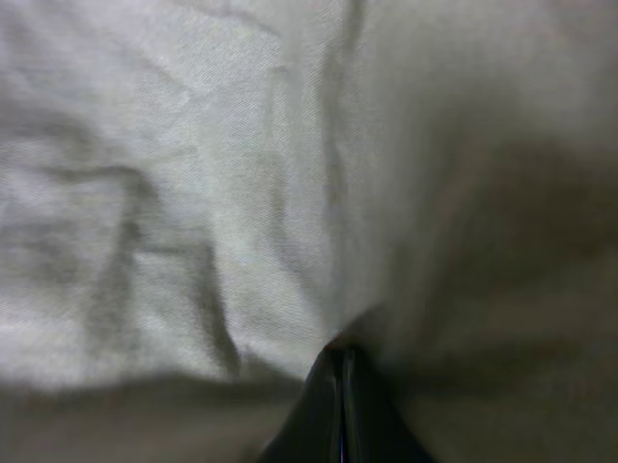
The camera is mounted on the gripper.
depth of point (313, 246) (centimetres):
9.5
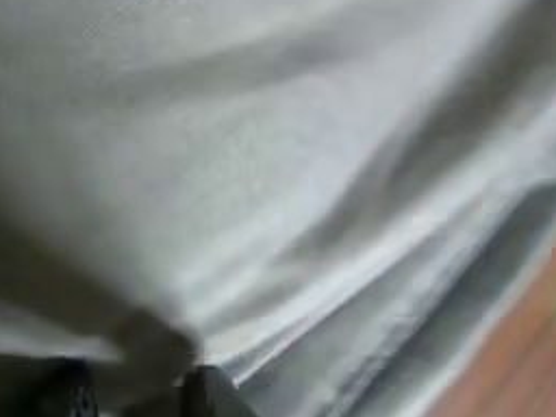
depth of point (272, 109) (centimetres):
12.9
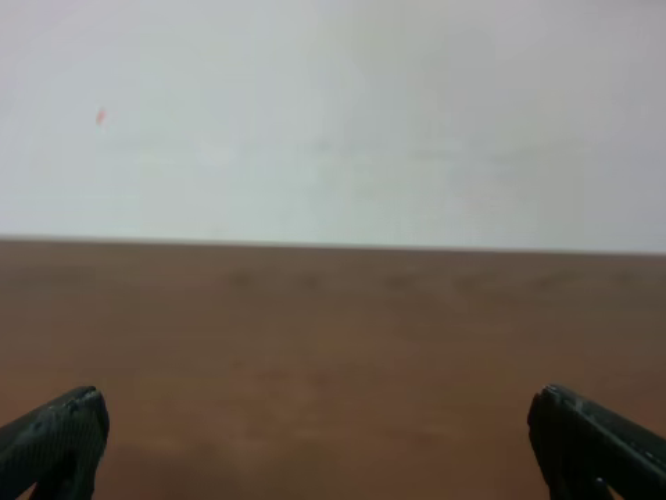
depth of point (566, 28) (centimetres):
58.1
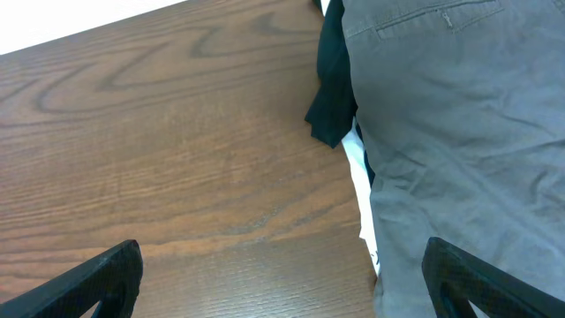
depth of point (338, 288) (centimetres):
27.8
